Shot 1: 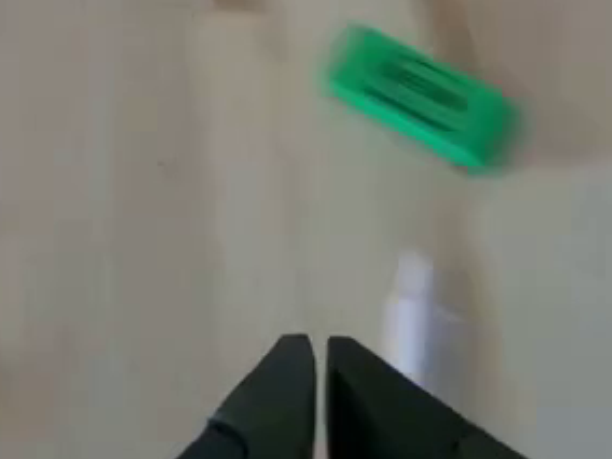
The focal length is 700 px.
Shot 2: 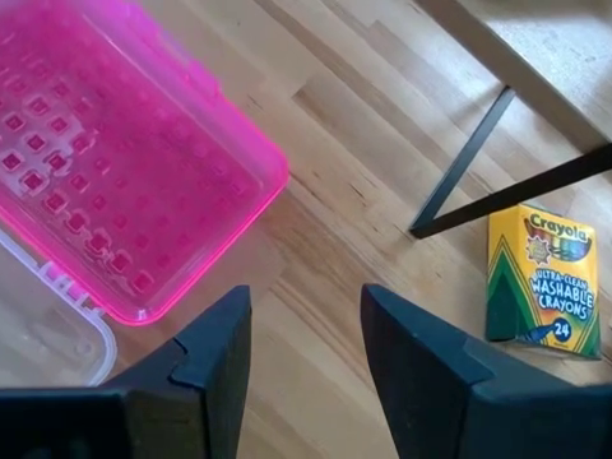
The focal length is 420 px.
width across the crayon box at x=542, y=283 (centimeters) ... 7.8
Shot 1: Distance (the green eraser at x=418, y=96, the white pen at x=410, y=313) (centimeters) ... 5.2
